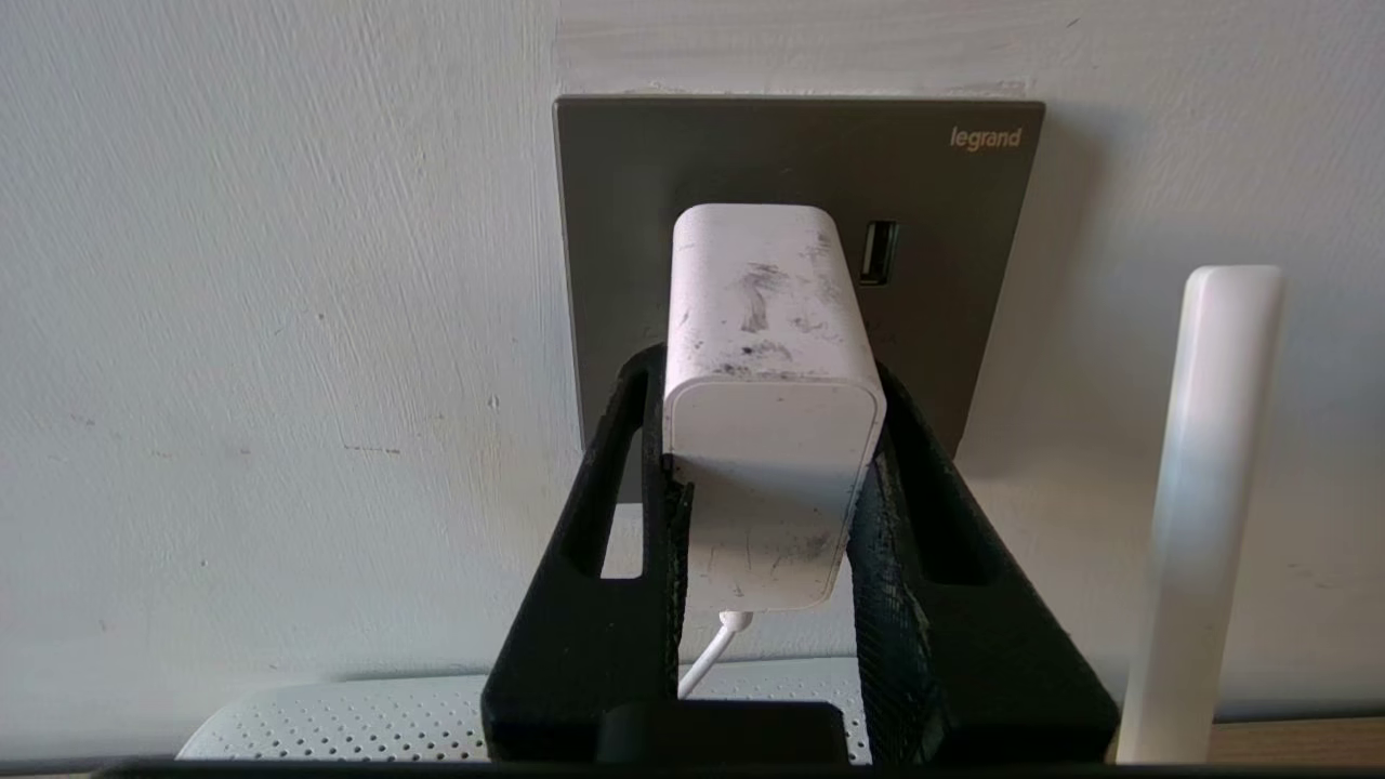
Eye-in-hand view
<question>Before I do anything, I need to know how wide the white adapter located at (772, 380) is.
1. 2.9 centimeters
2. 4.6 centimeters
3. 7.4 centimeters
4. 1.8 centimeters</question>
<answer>1. 2.9 centimeters</answer>
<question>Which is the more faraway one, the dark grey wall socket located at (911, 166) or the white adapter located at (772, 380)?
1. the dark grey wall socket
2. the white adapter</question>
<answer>1. the dark grey wall socket</answer>
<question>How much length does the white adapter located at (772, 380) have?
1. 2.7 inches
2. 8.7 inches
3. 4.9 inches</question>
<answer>1. 2.7 inches</answer>
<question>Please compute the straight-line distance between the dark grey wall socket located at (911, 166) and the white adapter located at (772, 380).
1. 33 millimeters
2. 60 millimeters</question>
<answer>2. 60 millimeters</answer>
